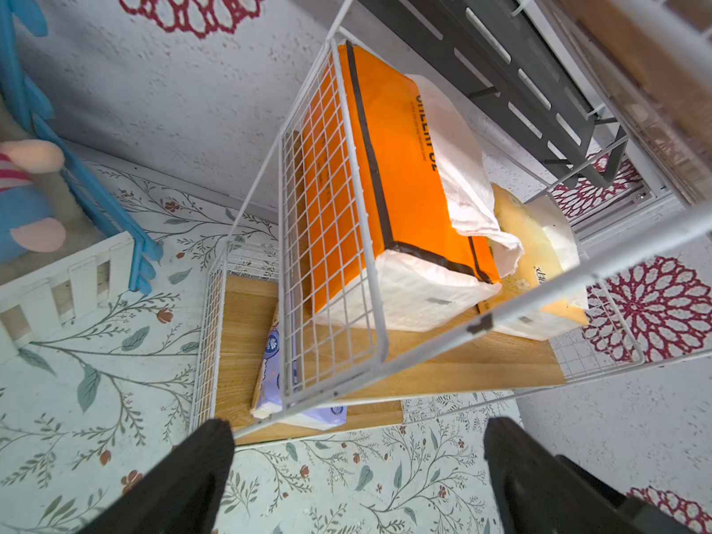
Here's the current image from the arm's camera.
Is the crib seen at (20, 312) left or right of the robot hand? Left.
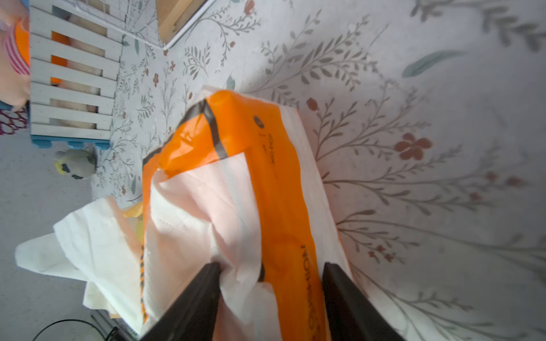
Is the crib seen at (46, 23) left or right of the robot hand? Left.
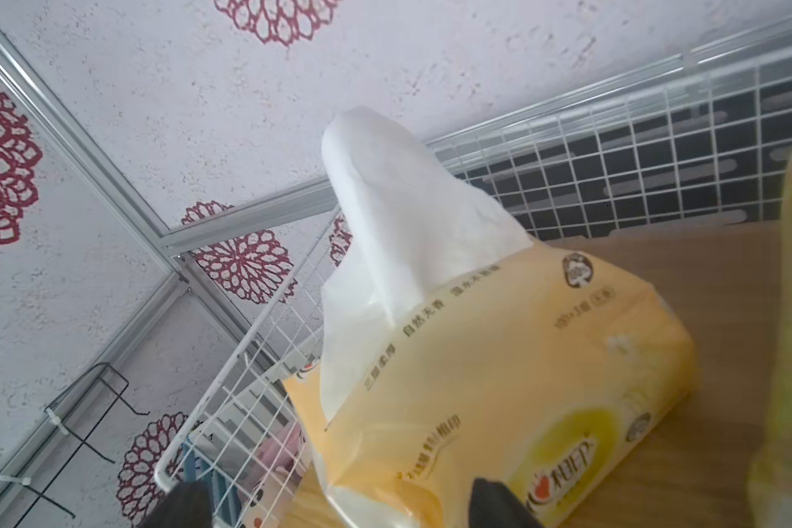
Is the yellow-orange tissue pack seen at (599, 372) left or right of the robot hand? Right.
